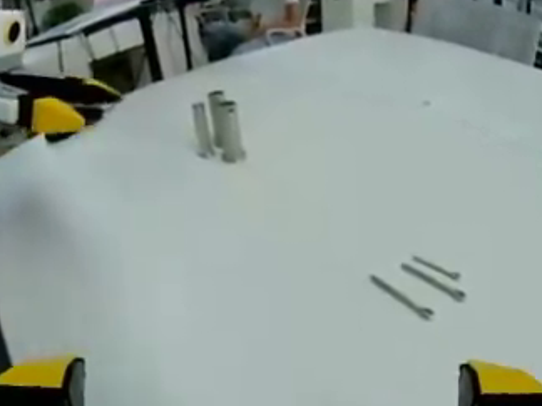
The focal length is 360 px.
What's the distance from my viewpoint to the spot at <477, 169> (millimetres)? Estimated at 343 millimetres.
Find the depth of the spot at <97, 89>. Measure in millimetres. Somewhere near 332 millimetres.
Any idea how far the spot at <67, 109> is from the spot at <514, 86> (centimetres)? The distance is about 78.5 centimetres.
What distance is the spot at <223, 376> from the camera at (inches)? Its depth is about 7.4 inches.
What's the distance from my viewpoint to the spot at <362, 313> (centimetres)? 21.7 centimetres or so.
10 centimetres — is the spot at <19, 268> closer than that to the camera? no
